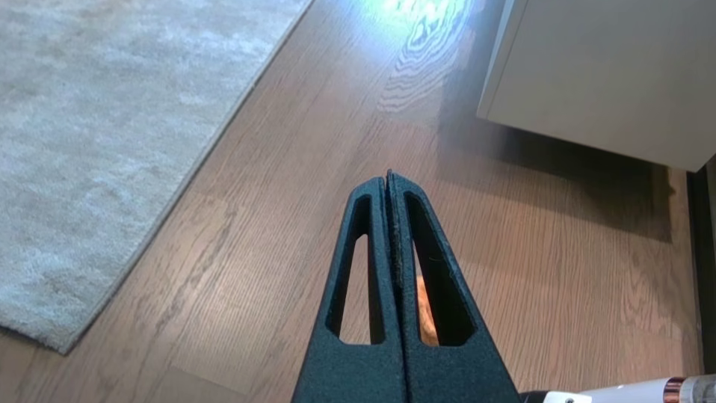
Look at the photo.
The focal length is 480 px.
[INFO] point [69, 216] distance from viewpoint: 33 in.
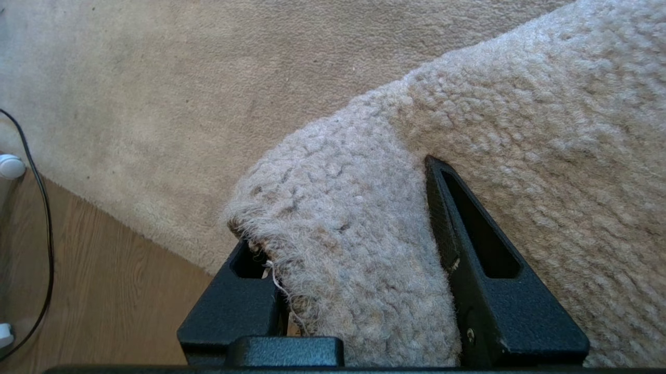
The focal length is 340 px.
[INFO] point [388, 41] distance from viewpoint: 12 in.
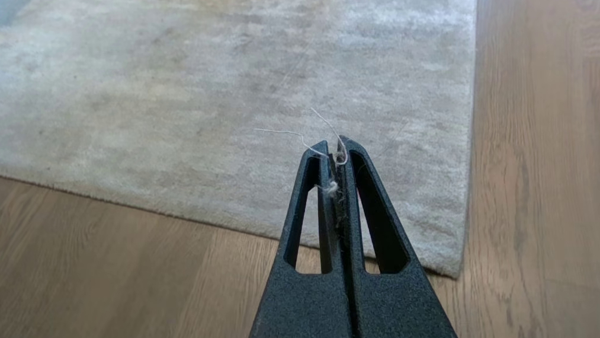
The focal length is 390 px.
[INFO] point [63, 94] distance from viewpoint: 41 in.
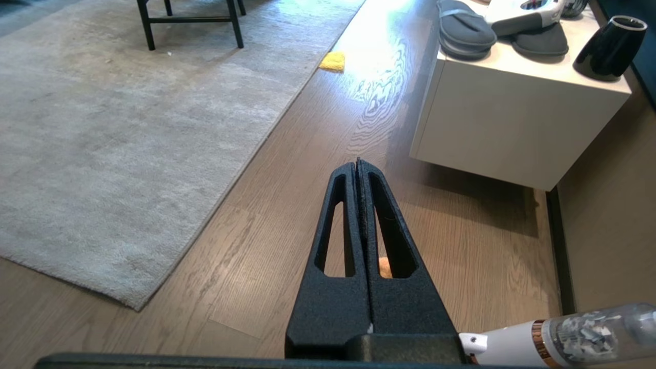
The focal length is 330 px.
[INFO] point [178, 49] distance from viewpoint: 58 in.
